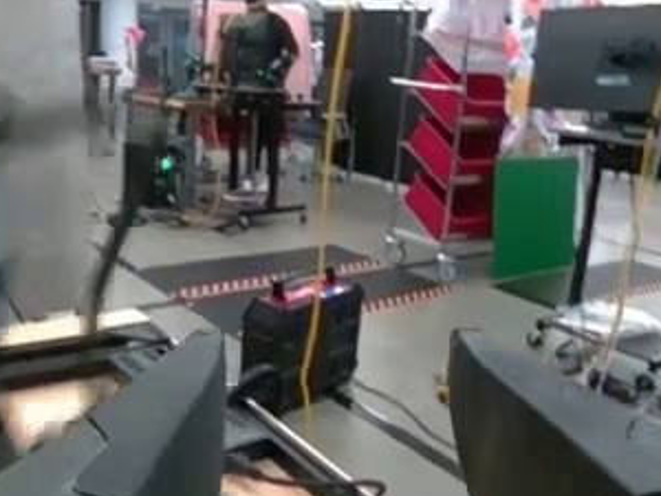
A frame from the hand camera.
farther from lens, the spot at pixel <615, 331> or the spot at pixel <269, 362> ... spot at pixel <615, 331>
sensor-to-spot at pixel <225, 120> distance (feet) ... 16.2
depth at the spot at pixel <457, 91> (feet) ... 12.2
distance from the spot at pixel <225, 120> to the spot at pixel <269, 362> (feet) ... 9.8
